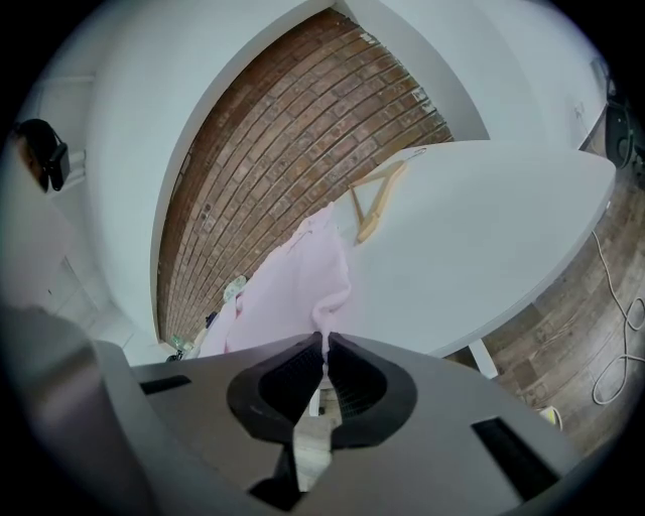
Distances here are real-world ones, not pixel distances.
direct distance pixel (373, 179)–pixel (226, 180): 63.5 centimeters
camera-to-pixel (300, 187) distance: 59.3 centimeters
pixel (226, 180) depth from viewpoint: 57.9 centimeters
